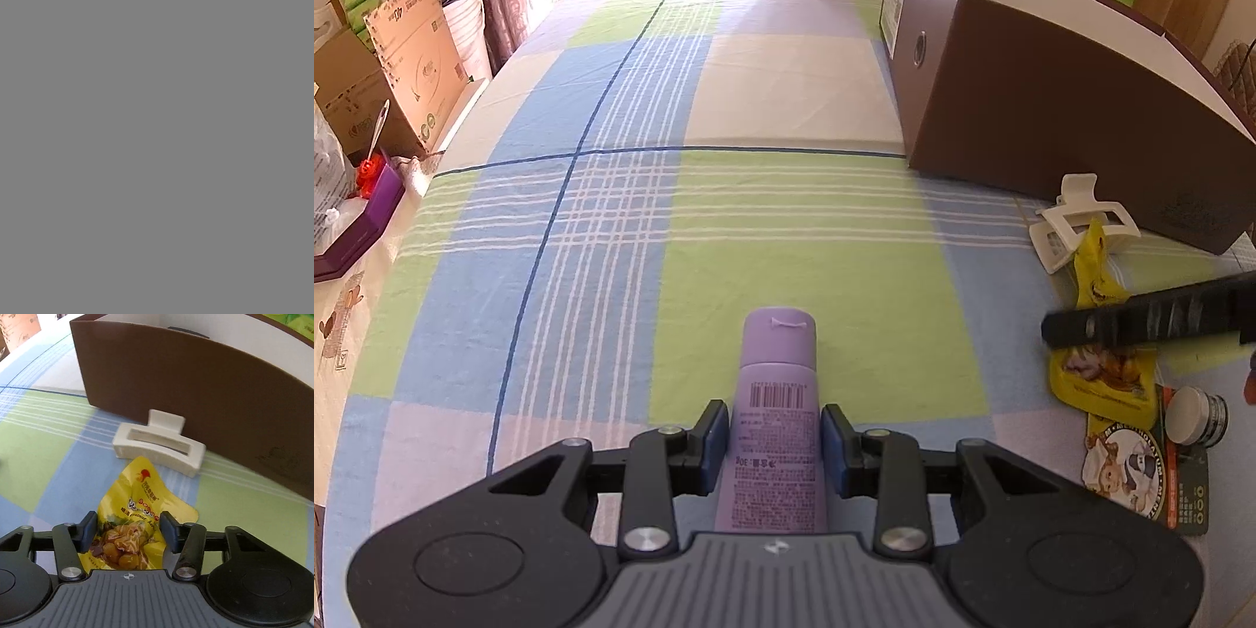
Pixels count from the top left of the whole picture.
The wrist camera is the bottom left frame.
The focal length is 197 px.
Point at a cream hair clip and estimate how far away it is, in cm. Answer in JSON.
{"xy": [159, 449], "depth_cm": 18.4}
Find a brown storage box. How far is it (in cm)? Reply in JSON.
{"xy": [208, 398], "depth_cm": 15.4}
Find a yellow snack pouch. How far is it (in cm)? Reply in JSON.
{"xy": [132, 528], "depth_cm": 12.7}
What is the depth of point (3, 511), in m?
0.186
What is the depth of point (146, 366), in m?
0.159
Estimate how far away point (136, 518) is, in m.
0.135
